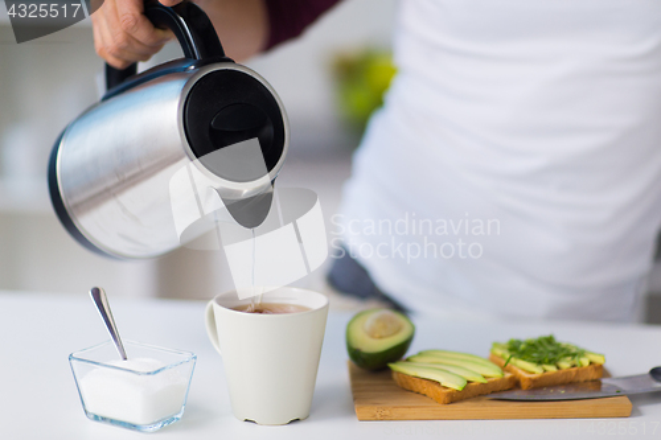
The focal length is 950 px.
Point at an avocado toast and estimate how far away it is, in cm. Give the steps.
Location: (450, 375)
Edges: (390, 369), (516, 379)
Size in pixels = √((516 − 390)² + (379 − 369)²) = 126 px
True size ≈ 10.4 cm
Distance from the camera = focal length × true size / size in pixels = 950 × 10.4 / 126 = 78.4 cm
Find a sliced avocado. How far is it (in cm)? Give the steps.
Location: (464, 364)
Edges: (409, 357), (501, 371)
Size in pixels = √((501 − 409)² + (371 − 357)²) = 93 px
True size ≈ 7.8 cm
Distance from the camera = focal length × true size / size in pixels = 950 × 7.8 / 93 = 79.7 cm
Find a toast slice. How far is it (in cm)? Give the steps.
Location: (450, 393)
Edges: (395, 382), (512, 387)
Size in pixels = √((512 − 395)² + (387 − 382)²) = 117 px
True size ≈ 9.5 cm
Distance from the camera = focal length × true size / size in pixels = 950 × 9.5 / 117 = 77.1 cm
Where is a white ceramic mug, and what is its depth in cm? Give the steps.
Location: (269, 353)
Edges: (265, 293), (275, 423)
Size in pixels = √((275 − 265)² + (423 − 293)²) = 130 px
True size ≈ 10.0 cm
Distance from the camera = focal length × true size / size in pixels = 950 × 10.0 / 130 = 73.1 cm
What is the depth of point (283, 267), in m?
0.815
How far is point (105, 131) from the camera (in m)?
0.765
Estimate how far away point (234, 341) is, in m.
0.729
